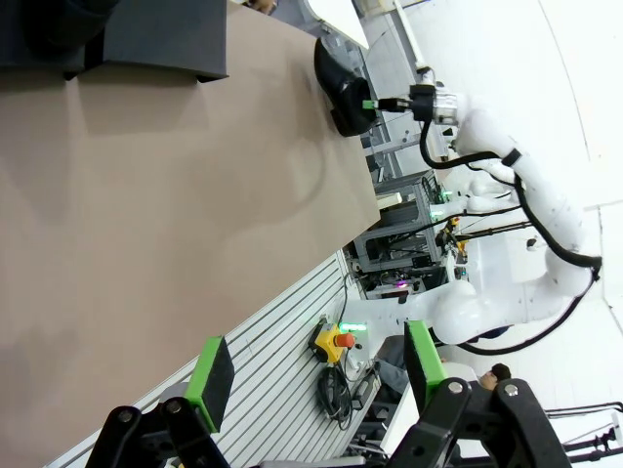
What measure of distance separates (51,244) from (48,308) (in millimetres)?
64

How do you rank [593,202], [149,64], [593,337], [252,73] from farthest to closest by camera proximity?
[593,202] > [593,337] > [252,73] > [149,64]

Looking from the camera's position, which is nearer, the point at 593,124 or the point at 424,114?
the point at 424,114

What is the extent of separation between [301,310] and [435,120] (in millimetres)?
583

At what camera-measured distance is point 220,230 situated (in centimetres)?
51.5

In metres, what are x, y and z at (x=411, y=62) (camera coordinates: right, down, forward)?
(1.014, -1.750, 3.228)

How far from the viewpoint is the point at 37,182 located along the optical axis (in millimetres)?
287

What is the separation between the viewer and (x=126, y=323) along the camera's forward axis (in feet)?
1.164

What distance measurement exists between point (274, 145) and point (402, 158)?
11.985ft

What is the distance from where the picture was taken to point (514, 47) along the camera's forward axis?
3.291m

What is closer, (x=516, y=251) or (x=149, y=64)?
(x=149, y=64)

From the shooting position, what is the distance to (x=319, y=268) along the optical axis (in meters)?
1.008

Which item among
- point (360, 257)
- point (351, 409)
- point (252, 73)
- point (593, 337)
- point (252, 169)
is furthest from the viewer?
point (593, 337)

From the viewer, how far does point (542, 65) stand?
320.4 cm

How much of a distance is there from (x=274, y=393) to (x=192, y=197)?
0.499 m

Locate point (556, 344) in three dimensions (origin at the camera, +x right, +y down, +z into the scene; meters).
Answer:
(2.846, 1.271, 3.300)

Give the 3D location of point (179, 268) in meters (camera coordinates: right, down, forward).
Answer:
(-0.172, 0.044, 0.438)

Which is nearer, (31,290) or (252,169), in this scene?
(31,290)

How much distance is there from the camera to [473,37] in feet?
11.358

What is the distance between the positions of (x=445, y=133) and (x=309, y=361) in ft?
7.869

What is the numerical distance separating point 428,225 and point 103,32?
2.367 meters

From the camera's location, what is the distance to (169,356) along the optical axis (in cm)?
39.4

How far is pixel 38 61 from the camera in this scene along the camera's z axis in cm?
23.4
